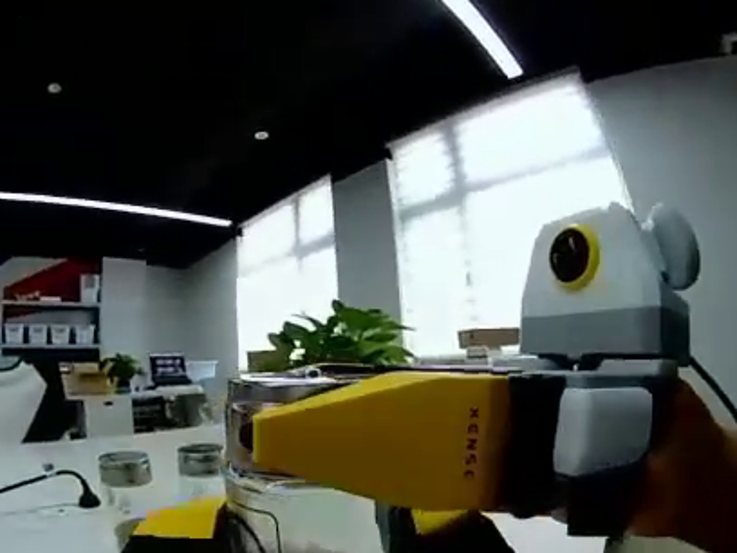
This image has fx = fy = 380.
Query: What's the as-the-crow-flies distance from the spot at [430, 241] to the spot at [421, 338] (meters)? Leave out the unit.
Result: 0.72
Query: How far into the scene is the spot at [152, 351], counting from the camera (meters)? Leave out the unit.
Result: 4.59
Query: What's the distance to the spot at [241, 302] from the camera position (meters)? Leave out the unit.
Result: 4.40
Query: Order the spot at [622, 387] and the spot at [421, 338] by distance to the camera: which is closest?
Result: spot at [622, 387]
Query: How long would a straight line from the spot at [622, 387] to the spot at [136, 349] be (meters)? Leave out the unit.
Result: 5.47
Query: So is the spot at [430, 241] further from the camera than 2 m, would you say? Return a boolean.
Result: true
